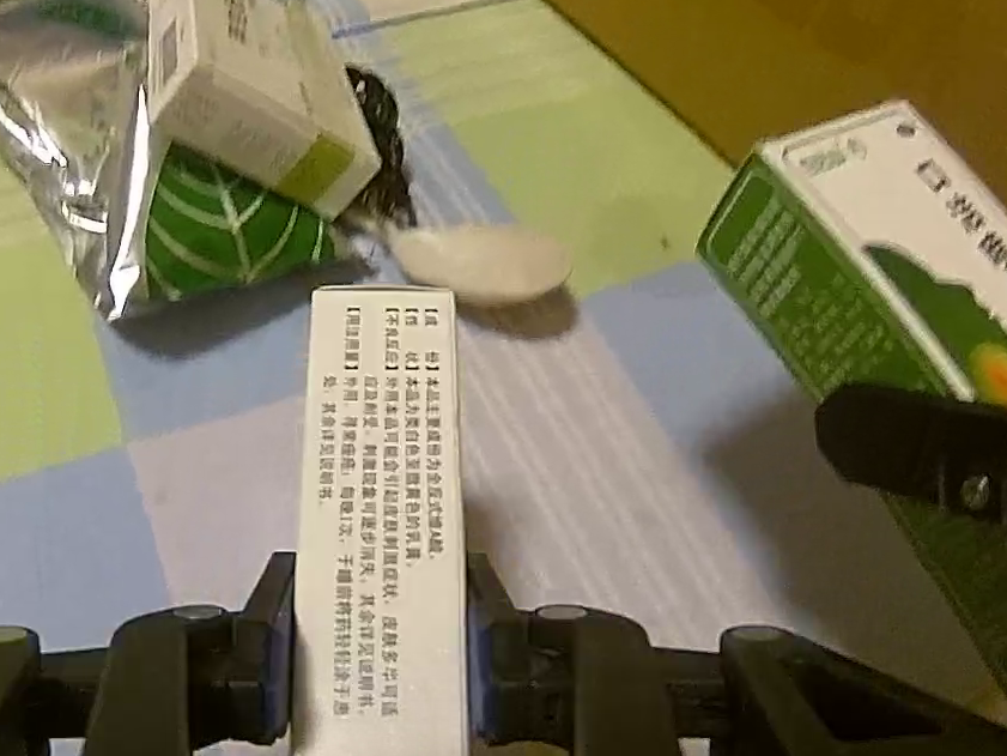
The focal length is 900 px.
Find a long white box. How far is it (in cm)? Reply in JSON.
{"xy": [381, 724], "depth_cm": 11.8}
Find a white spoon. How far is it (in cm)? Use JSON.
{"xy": [487, 264], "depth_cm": 26.8}
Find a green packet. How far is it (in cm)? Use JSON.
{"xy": [149, 221], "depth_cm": 25.7}
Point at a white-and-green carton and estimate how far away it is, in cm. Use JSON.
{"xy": [854, 237], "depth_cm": 14.1}
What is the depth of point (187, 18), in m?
0.262
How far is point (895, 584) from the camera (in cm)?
21.7
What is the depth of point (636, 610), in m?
0.216
